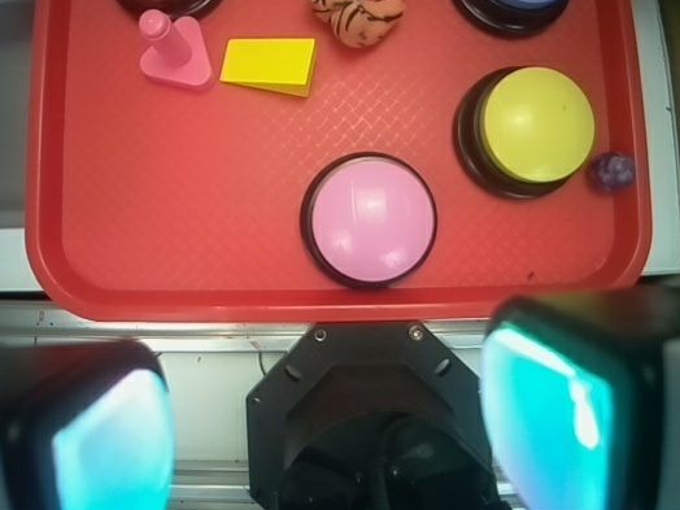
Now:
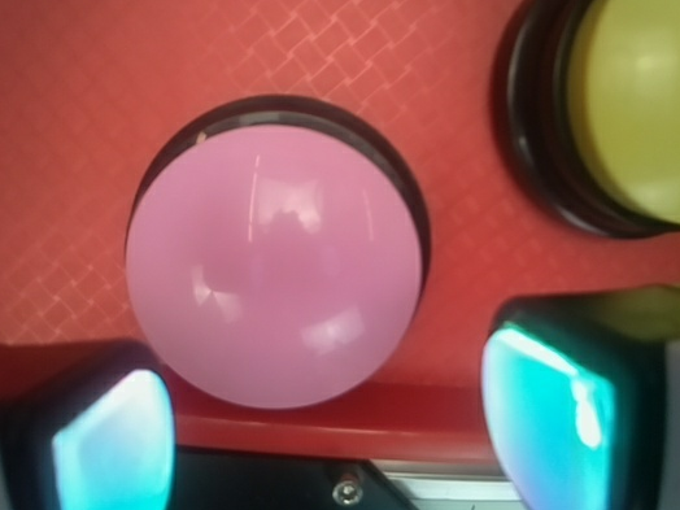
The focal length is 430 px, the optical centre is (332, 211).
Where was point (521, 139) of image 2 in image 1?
[469, 162]
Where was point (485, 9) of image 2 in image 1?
[445, 106]
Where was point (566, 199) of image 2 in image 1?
[493, 181]
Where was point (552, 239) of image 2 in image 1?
[495, 205]
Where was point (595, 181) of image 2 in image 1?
[500, 170]
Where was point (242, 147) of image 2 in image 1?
[356, 170]
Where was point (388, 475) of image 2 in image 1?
[434, 335]
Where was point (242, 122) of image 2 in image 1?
[353, 162]
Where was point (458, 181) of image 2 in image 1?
[444, 182]
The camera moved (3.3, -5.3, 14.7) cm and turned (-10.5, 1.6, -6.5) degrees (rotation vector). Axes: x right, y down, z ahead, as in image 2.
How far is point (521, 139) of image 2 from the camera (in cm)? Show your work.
Match in image 1: (469, 162)
Lens distortion: small
With the camera's turn undone = (469, 162) rotated by (10.5, -1.6, 6.5) degrees = (470, 96)
Shift in x = 470 - 521 = -51 px
Pixels from centre = 470 - 332 = 138 px
Depth = (focal length * move right - pixels from centre * move ahead) / shift = (430 * 3.3 - 138 * 14.7) / (-51) = (1419 - 2028.6) / (-51) = -609.6 / (-51) = 12.0 cm
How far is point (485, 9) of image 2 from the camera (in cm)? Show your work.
Match in image 1: (445, 106)
Lens distortion: small
With the camera's turn undone = (445, 106) rotated by (10.5, -1.6, 6.5) degrees = (455, 33)
Shift in x = 455 - 485 = -30 px
Pixels from centre = 455 - 332 = 123 px
Depth = (focal length * move right - pixels from centre * move ahead) / shift = (430 * 3.3 - 123 * 14.7) / (-30) = (1419 - 1808.1) / (-30) = -389.1 / (-30) = 13.0 cm
